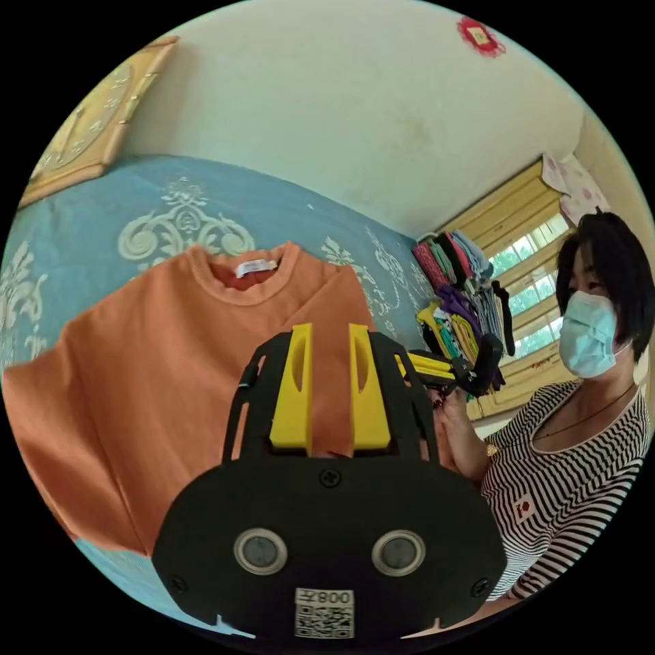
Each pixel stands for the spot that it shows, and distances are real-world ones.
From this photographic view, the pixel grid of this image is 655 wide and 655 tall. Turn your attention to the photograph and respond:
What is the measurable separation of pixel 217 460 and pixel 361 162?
925 mm

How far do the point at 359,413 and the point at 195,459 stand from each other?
20.0 centimetres

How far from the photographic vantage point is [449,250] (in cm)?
106.7

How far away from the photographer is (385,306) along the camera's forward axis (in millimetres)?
556

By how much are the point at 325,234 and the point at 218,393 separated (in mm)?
484

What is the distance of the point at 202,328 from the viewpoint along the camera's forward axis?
0.681 ft

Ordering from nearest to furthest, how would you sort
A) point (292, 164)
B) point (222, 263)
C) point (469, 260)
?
point (222, 263)
point (292, 164)
point (469, 260)

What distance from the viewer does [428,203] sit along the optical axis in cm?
98.3

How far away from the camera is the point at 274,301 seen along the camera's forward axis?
295 mm

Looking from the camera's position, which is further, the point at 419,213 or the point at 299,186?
the point at 419,213

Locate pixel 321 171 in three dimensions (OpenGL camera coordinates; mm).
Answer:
(-34, 585, -547)

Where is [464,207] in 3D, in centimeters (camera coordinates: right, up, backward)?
(111.9, 104.9, -114.8)

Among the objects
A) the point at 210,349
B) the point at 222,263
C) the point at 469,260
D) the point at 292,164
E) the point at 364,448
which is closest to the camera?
the point at 364,448

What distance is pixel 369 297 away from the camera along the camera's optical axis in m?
0.516

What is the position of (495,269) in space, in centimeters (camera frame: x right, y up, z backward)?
(133.4, 51.9, -114.9)

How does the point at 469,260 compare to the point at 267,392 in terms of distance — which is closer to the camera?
the point at 267,392

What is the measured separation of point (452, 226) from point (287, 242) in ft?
5.268

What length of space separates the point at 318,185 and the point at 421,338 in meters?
0.694

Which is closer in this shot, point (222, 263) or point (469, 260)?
point (222, 263)

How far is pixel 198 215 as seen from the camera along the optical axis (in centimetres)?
26.1

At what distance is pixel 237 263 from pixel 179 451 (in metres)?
0.274

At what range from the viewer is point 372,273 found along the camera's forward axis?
1.972 ft

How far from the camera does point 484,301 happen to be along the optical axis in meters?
0.740
